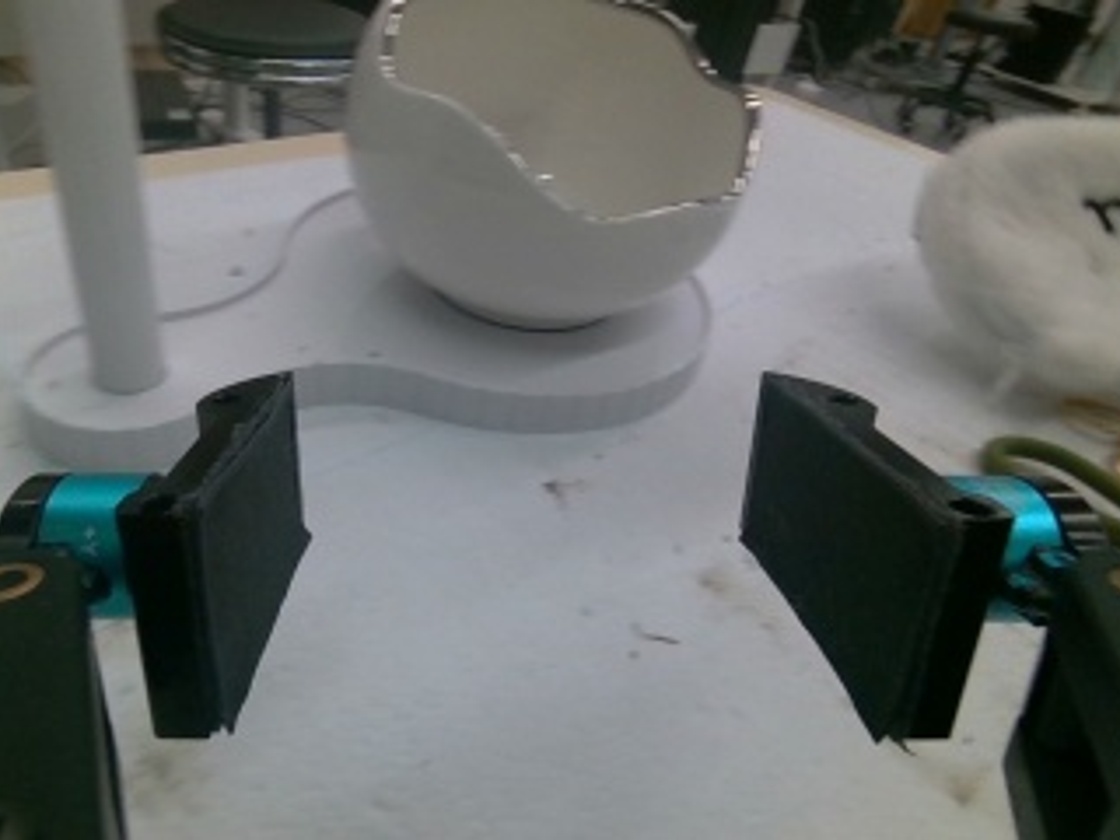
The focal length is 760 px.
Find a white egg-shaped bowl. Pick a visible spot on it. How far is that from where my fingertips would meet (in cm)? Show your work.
Where the fingertips would meet: pixel (523, 470), depth ≈ 11.4 cm
White egg-shaped bowl: pixel (554, 131), depth ≈ 31.0 cm
Forward = object depth - fingertip depth = 31.0 - 11.4 = 19.6 cm
Right of the fingertips ≈ 2.9 cm
Down from the fingertips ≈ -12.6 cm
Distance = √(forward² + right² + down²) = √(19.6² + 2.9² + (-12.6)²) = 23.5 cm
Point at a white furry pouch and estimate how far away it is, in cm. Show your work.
Pixel: (1058, 208)
Edge pixels: (1057, 117), (1057, 390)
Size in the image = 390 - 117 = 273 px
True size ≈ 11.3 cm
Depth = focal length × true size / size in the image = 760 × 11.3 / 273 = 31.5 cm
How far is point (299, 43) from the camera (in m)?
1.010
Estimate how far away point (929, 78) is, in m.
3.433
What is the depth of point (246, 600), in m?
0.087
